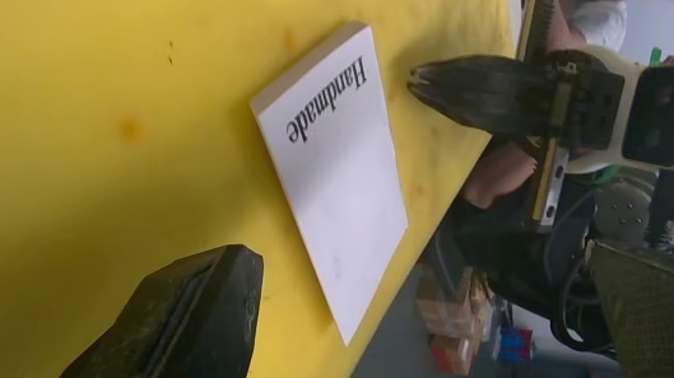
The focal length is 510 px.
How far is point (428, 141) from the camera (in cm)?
26.4
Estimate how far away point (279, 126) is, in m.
0.132
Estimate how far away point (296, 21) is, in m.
0.148
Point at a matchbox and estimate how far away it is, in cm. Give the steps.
Pixel: (333, 175)
Opposite edges: (309, 54), (360, 322)
Span in the image = sqrt((360 - 309)^2 + (322 - 54)^2) = 273 px
Actual span ≈ 9.2 cm
Distance = focal length * actual span / span in the image = 510 * 9.2 / 273 = 17.2 cm
